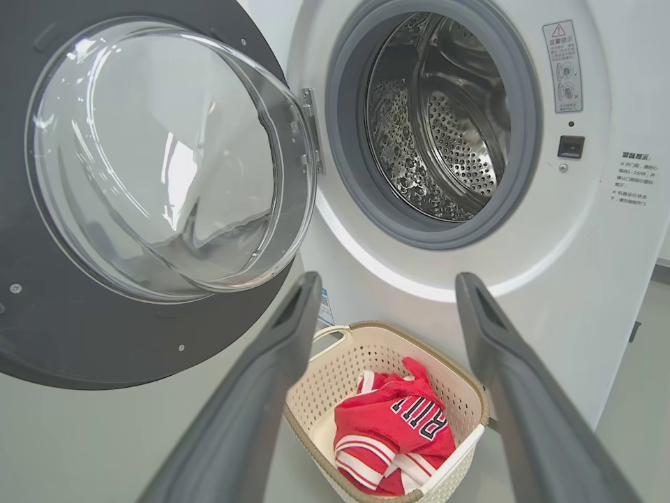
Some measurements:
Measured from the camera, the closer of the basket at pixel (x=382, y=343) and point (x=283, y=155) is point (x=283, y=155).
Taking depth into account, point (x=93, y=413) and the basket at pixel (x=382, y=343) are 63.1 centimetres apart.
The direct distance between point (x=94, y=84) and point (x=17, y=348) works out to 21.5 centimetres.
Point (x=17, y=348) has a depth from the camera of 27.0 centimetres.
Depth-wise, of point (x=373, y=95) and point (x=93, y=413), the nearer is point (x=373, y=95).
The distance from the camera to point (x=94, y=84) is 30.5 centimetres.
